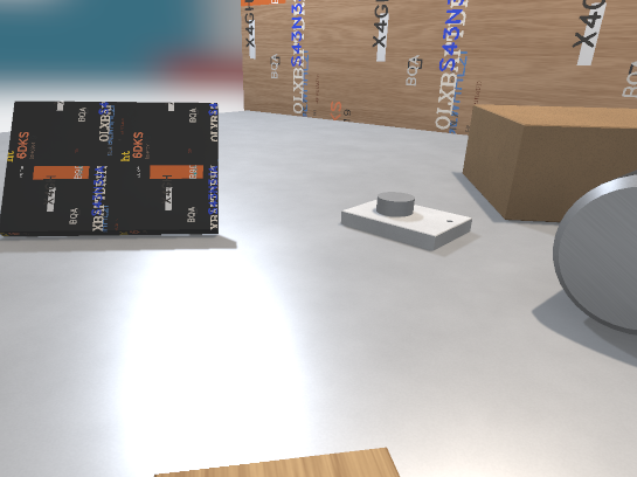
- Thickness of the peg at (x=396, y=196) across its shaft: 2.5 centimetres
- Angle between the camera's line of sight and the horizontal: 20 deg
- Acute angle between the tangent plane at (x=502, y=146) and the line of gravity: 0 deg
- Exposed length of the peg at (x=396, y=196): 1.0 centimetres
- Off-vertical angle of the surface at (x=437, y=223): 90 deg
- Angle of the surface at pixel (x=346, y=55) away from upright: 0 deg
